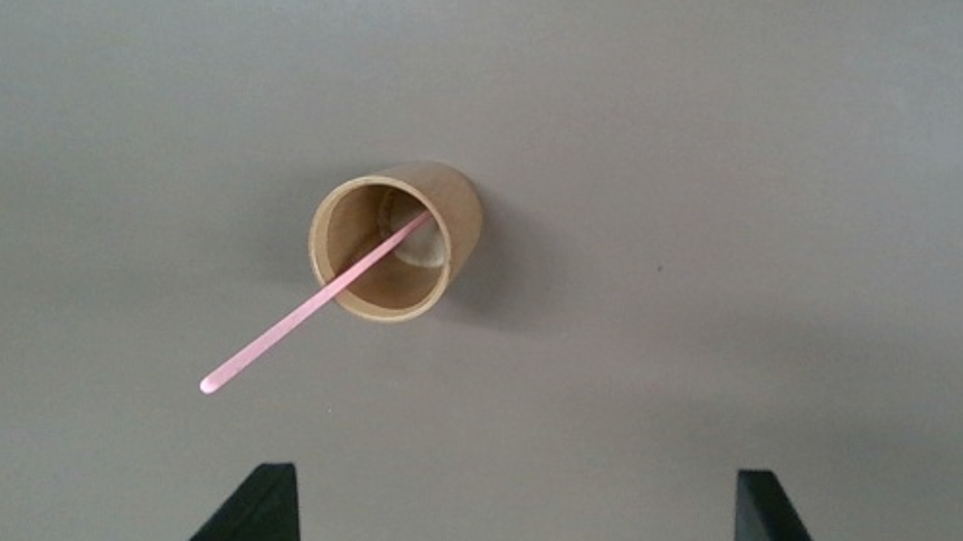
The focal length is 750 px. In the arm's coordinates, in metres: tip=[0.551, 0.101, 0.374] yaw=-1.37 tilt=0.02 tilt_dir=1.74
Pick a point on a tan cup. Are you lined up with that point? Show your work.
Tan cup: at (457, 212)
Going straight down, the gripper lands at: (562, 237)
Gap right in the picture ≈ -0.061 m
Gap up in the picture ≈ 0.029 m
Picture right, in the arm's axes = (cos(yaw), sin(yaw)) = (cos(-1.37), sin(-1.37)) = (0.199, -0.980)
Picture up, in the arm's axes = (-sin(yaw), cos(yaw)) = (0.980, 0.199)
Move = gap right * picture right + gap up * picture up = -0.061 * (0.199, -0.980) + 0.029 * (0.980, 0.199) = (0.016, 0.066) m
New position = tip + move = (0.551, 0.101) + (0.016, 0.066) = (0.567, 0.167) m
Distance to move = sqrt(0.016^2 + 0.066^2) = 0.068 m
Lined up (within 0.02 m)? 0.068 >= 0.02, so no
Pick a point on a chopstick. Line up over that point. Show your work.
Chopstick: at (314, 305)
Going straight down, the gripper lands at: (562, 237)
Gap right in the picture ≈ -0.132 m
Gap up in the picture ≈ -0.015 m
Picture right, in the arm's axes = (cos(yaw), sin(yaw)) = (cos(-1.37), sin(-1.37)) = (0.199, -0.980)
Picture up, in the arm's axes = (-sin(yaw), cos(yaw)) = (0.980, 0.199)
Move = gap right * picture right + gap up * picture up = -0.132 * (0.199, -0.980) + (-0.015) * (0.980, 0.199) = (-0.041, 0.126) m
New position = tip + move = (0.551, 0.101) + (-0.041, 0.126) = (0.510, 0.227) m
Distance to move = sqrt((-0.041)^2 + 0.126^2) = 0.133 m
Lined up already (within 0.02 m)? 0.133 >= 0.02, so no
